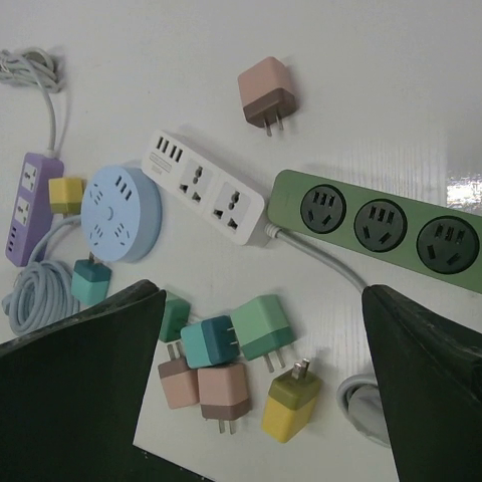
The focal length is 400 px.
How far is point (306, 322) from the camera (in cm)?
33.0
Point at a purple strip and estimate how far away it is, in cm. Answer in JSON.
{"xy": [25, 206], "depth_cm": 53.5}
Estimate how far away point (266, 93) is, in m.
0.322
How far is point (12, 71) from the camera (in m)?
0.557
